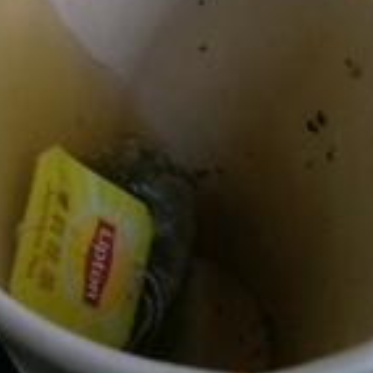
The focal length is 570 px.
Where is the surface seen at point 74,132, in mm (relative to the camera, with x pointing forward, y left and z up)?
(111, 22, 11)

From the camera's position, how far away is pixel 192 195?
135mm

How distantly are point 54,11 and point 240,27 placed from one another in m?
0.031

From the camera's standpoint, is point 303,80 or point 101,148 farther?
point 101,148

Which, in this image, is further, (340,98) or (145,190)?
(145,190)

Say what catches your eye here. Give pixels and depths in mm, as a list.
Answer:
- paper cup (203,164): 127 mm

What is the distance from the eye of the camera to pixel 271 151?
0.107m

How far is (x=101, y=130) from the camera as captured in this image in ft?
0.383

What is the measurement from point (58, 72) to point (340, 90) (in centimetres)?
4.5

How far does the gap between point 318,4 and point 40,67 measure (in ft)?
0.146

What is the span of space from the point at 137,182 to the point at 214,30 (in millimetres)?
41

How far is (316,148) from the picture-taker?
96mm

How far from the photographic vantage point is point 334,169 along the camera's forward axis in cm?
9.4

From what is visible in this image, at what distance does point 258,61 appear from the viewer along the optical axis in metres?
0.098

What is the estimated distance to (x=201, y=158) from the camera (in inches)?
4.95

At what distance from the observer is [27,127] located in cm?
9.5

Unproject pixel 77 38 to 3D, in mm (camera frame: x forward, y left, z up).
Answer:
(93, 18, 25)
